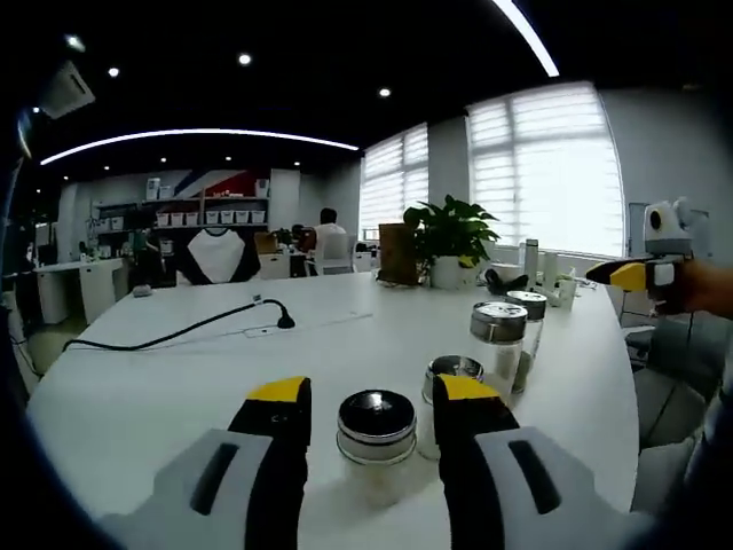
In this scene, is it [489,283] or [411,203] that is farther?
[411,203]

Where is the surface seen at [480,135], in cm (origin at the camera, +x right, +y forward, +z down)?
(122.2, 226.6, -156.9)

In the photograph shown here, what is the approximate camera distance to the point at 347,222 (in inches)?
185.75

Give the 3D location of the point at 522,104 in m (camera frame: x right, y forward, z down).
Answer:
(1.577, 1.729, -1.774)

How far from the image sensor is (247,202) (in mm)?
4279

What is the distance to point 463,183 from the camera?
2.513m

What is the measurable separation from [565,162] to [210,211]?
5418 mm

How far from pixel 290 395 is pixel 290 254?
2.902m

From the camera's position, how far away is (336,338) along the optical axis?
1.376ft

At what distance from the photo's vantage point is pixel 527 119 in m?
1.743

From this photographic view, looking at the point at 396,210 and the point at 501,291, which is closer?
the point at 501,291

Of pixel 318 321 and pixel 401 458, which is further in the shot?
pixel 318 321

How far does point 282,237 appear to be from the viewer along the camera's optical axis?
9.916 ft

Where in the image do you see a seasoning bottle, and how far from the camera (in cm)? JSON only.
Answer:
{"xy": [377, 441], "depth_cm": 9.3}

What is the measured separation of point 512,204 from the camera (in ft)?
6.844

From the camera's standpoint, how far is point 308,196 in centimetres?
522.0

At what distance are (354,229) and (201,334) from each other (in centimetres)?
425.4

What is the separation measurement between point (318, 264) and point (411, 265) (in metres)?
1.881
